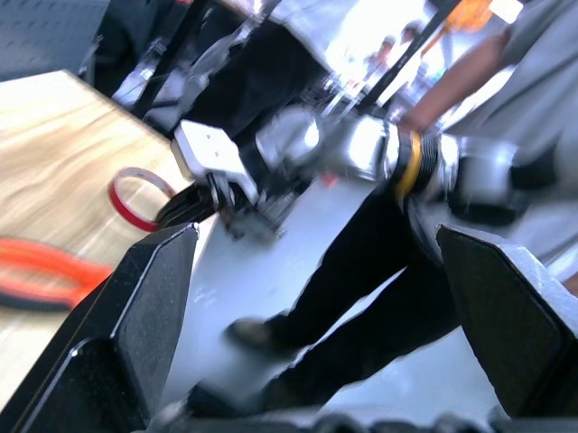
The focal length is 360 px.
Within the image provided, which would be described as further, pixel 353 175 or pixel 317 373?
pixel 317 373

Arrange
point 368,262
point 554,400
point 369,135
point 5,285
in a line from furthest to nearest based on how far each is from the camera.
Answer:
point 368,262 > point 369,135 > point 5,285 > point 554,400

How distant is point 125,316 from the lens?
0.062m

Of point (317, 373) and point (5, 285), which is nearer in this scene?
point (5, 285)

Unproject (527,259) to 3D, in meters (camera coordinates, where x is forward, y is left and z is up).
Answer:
(0.075, -0.051, -0.009)

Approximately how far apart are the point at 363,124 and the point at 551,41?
505mm

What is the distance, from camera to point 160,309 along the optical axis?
0.251 feet

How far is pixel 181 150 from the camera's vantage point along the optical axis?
33.1 cm

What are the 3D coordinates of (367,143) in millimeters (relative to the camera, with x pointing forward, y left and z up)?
(341, -75, 71)

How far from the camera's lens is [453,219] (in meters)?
0.378

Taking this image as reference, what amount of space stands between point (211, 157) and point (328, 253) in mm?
665

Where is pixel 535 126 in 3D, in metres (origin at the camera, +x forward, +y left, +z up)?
(0.572, -0.400, 0.149)

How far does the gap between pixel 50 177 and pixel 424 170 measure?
1.204 ft

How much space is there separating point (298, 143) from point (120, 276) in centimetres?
30.0

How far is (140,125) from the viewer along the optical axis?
1.714 ft

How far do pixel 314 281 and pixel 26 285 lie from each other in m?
0.801

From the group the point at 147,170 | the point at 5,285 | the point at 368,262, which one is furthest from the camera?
the point at 368,262

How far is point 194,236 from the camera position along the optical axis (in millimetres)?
105

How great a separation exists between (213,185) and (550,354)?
29.7 centimetres

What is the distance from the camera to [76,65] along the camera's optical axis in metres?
0.529

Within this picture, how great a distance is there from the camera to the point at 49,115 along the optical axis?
0.412 meters

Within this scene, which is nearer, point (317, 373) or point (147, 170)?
point (147, 170)

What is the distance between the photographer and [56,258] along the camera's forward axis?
0.894ft
